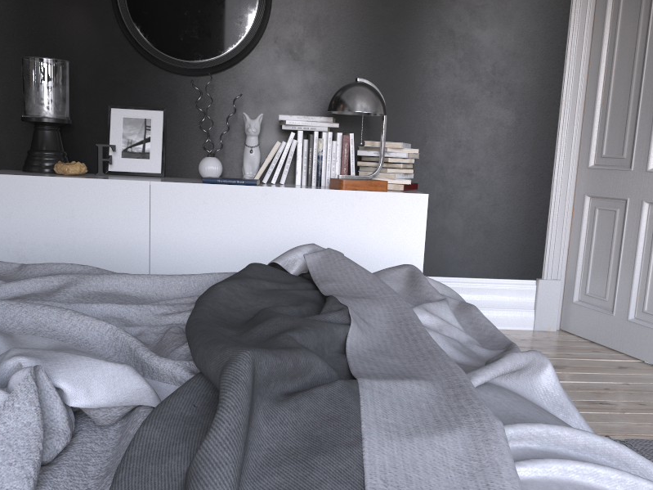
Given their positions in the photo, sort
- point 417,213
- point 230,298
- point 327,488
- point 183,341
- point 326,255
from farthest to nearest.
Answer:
point 417,213 > point 326,255 > point 230,298 > point 183,341 > point 327,488

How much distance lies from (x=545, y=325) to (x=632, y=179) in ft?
3.57

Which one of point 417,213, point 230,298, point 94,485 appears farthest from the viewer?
point 417,213

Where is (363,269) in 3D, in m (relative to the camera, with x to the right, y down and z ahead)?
(0.11, 0.07, 2.09)

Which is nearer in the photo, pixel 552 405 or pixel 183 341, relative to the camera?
pixel 183 341

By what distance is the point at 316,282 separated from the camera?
2.06 meters

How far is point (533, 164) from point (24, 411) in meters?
4.13

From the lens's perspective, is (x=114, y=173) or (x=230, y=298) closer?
(x=230, y=298)

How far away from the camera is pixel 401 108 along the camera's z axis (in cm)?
450

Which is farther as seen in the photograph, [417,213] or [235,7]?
[235,7]

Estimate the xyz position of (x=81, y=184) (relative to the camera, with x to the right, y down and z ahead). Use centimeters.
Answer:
(-126, -31, 376)

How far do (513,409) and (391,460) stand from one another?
0.45 meters

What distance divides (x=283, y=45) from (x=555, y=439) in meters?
3.69

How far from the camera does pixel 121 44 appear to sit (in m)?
4.32

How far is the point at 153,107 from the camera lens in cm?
435

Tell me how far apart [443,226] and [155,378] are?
3526mm

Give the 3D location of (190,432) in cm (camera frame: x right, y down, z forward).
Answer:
(-18, 25, 94)

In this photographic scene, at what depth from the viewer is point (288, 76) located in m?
4.42

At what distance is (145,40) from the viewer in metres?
4.29

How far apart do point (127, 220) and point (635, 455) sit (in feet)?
10.2

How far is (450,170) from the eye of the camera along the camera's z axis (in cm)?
458

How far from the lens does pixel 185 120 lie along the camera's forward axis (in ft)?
14.4

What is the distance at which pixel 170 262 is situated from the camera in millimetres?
3850
